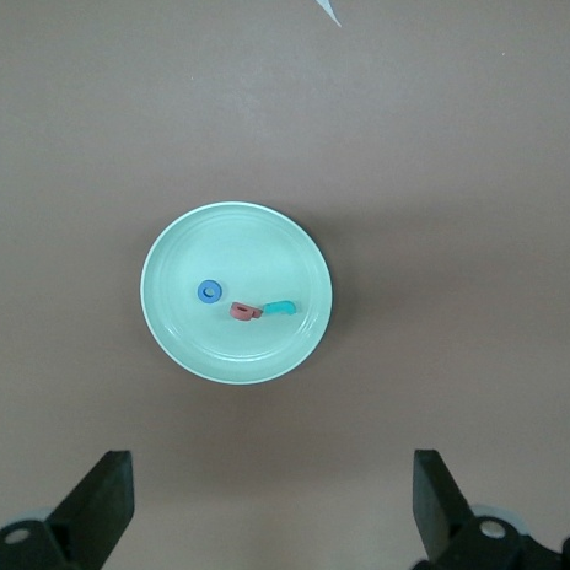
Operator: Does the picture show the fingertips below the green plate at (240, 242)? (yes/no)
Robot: Yes.
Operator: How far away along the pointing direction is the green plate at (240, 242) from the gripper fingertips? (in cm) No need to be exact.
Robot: 34cm.
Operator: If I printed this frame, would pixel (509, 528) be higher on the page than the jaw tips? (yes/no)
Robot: No.
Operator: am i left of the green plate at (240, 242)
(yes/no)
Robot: No.
